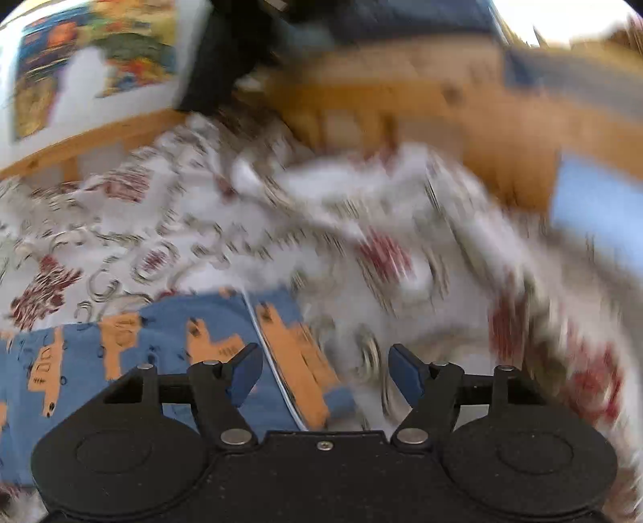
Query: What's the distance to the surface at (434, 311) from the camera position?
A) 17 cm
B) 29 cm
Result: A)
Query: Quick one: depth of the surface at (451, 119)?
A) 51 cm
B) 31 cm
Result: B)
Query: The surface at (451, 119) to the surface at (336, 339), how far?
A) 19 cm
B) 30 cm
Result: B)
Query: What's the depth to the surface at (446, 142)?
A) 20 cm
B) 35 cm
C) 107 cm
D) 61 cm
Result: B)
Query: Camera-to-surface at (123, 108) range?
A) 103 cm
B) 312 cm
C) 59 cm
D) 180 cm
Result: C)
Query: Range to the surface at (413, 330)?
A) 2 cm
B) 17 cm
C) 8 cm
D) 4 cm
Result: B)
